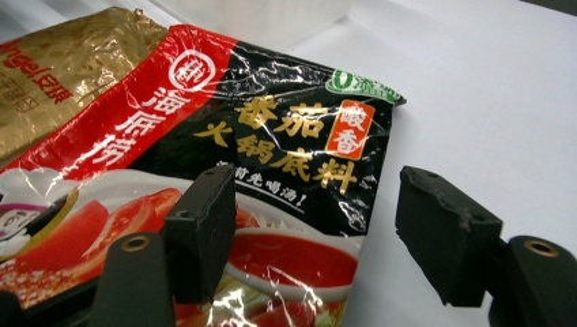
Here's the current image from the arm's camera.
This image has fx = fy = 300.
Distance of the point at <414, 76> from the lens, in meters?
approx. 0.214m
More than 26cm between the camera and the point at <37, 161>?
no
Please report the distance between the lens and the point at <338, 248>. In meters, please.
approx. 0.104m
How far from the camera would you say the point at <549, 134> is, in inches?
approx. 7.2in
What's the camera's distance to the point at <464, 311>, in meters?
approx. 0.115m
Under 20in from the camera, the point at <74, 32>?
yes
